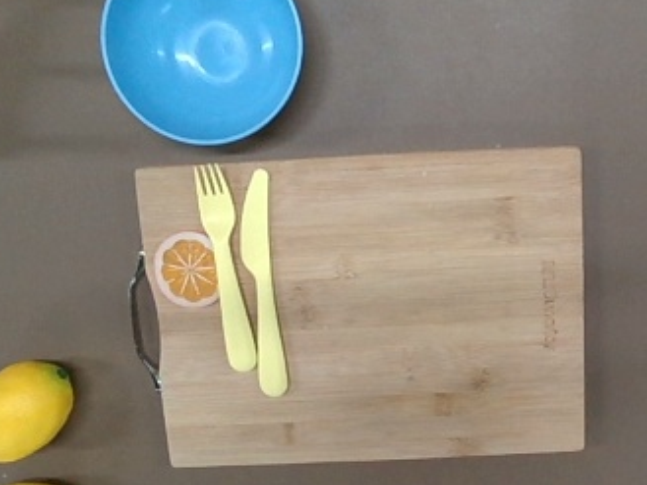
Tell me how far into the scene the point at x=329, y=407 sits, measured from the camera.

0.60 m, roughly.

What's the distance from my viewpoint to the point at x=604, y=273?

Depth: 0.56 m.

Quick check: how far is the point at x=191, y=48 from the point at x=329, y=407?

Somewhere around 0.29 m.

